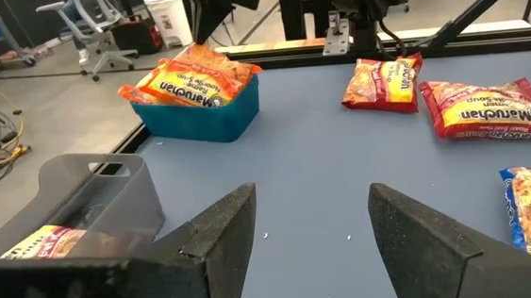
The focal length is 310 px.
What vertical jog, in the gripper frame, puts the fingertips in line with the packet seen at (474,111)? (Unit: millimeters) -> Move 35 millimeters down.
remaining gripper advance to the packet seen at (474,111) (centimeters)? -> Looks like 26.3 centimeters.
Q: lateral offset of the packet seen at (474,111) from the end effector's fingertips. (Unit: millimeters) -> That's 219 millimeters to the right.
